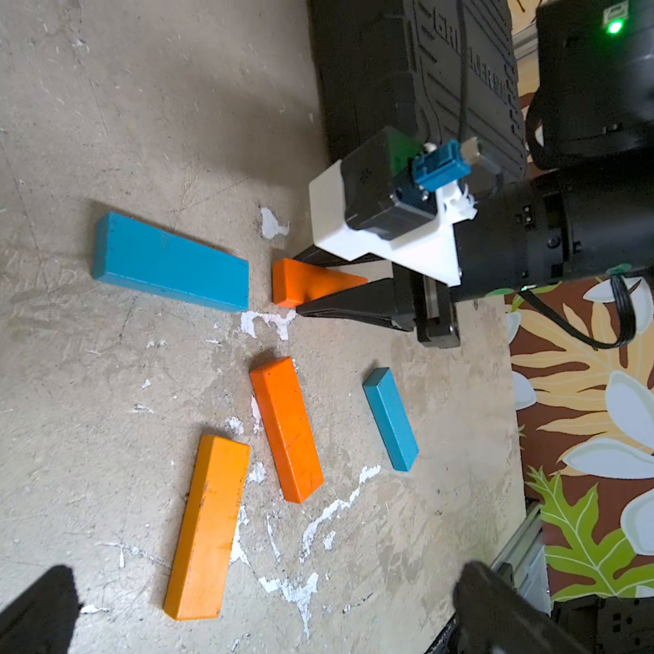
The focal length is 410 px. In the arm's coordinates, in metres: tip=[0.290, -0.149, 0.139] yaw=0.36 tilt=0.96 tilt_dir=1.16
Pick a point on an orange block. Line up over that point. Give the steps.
Orange block: pixel (194, 599)
Going straight down, the gripper lands at: (74, 509)
Error right in the picture ≈ 0.057 m
Error up in the picture ≈ -0.047 m
Picture right, in the arm's axes = (cos(yaw), sin(yaw)) = (cos(0.36), sin(0.36)) = (0.936, 0.352)
Picture up, in the arm's axes = (-sin(yaw), cos(yaw)) = (-0.352, 0.936)
Move = error right * picture right + error up * picture up = 0.057 * (0.936, 0.352) + (-0.047) * (-0.352, 0.936) = (0.070, -0.024) m
New position = tip + move = (0.290, -0.149) + (0.070, -0.024) = (0.360, -0.173) m
Length of the move = sqrt(0.070^2 + (-0.024)^2) = 0.074 m
Lined up before the move (within 0.02 m)? 0.074 >= 0.02, so no
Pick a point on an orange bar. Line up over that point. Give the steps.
Orange bar: pixel (303, 283)
Going straight down, the gripper lands at: (74, 509)
Error right in the picture ≈ 0.137 m
Error up in the picture ≈ 0.127 m
Picture right, in the arm's axes = (cos(yaw), sin(yaw)) = (cos(0.36), sin(0.36)) = (0.936, 0.352)
Picture up, in the arm's axes = (-sin(yaw), cos(yaw)) = (-0.352, 0.936)
Move = error right * picture right + error up * picture up = 0.137 * (0.936, 0.352) + 0.127 * (-0.352, 0.936) = (0.084, 0.167) m
New position = tip + move = (0.290, -0.149) + (0.084, 0.167) = (0.374, 0.018) m
Length of the move = sqrt(0.084^2 + 0.167^2) = 0.187 m
Lined up before the move (within 0.02 m)? 0.187 >= 0.02, so no
